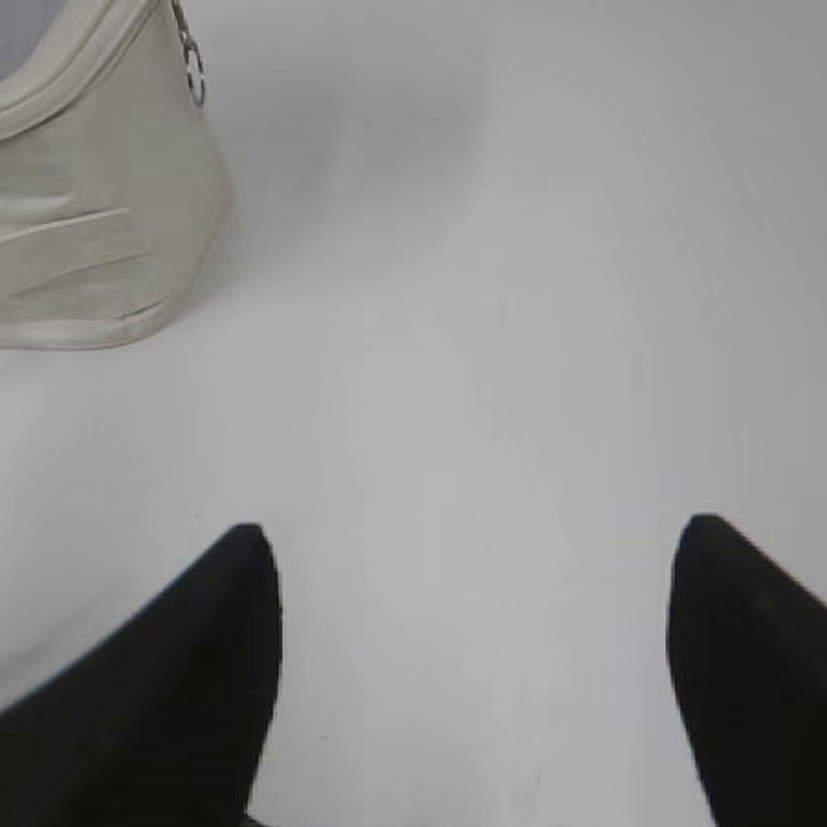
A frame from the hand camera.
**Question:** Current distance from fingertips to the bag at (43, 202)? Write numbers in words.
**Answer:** Thirty centimetres

